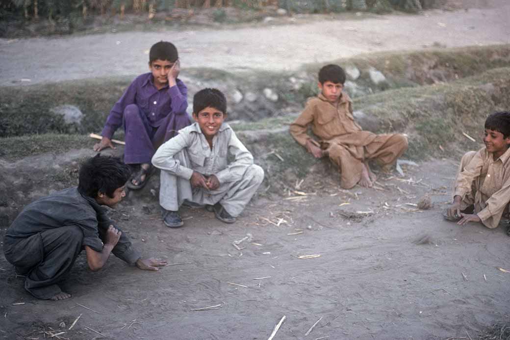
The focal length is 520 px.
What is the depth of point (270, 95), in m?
7.184
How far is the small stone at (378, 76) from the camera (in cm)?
809.4
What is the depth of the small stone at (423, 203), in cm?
493.8
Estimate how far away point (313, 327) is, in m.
3.096
